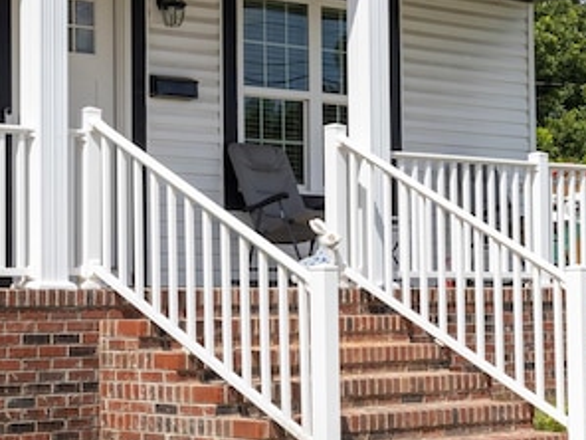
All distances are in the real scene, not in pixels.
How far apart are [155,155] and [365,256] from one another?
2.17 metres

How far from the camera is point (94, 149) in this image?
30.1ft

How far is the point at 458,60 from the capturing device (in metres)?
14.2

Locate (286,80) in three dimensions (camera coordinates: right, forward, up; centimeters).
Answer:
(-5, 1299, 109)

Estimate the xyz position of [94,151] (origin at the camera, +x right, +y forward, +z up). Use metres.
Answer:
(-1.10, 9.16, 0.38)

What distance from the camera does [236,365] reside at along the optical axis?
894cm

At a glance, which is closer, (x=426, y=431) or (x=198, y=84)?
(x=426, y=431)

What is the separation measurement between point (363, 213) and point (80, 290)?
2.30 meters

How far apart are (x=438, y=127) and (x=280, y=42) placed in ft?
5.91

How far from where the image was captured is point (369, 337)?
32.5 feet

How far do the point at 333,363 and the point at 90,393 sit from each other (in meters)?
1.64

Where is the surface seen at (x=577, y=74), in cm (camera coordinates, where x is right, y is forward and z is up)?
(606, 3619, 312)

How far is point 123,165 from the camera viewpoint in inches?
353

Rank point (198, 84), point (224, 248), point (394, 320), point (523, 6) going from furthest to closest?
point (523, 6) > point (198, 84) > point (394, 320) > point (224, 248)

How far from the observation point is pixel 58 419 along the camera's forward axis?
880 centimetres

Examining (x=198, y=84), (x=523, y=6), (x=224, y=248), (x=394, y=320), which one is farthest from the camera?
(x=523, y=6)

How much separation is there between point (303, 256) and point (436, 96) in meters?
2.37

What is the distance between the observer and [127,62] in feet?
38.7

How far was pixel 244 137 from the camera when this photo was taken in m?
12.6

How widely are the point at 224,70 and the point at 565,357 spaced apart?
381cm

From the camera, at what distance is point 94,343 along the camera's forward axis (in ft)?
29.4

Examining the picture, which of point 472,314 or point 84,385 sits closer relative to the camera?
point 84,385
